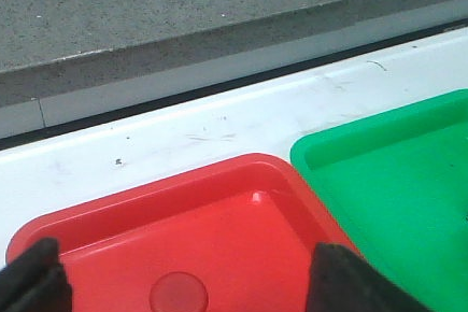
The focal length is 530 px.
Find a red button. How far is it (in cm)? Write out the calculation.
Position in the image: (179, 298)
Endpoints: (150, 300), (208, 300)
Size in the image = 208 - 150 = 58 px
Real size ≈ 3.7 cm
Depth = focal length × real size / size in the image = 530 × 3.7 / 58 = 33.8 cm
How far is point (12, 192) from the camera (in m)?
0.504
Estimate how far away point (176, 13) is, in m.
0.557
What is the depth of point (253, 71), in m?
0.630
